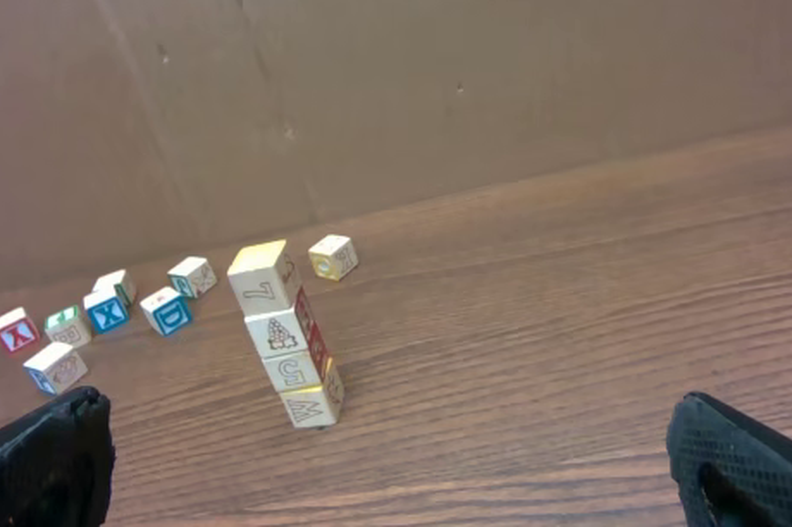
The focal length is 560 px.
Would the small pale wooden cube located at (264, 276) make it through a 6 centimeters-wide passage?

yes

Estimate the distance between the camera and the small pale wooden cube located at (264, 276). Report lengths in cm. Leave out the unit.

31.1

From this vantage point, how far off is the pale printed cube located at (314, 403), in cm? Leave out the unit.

35.0

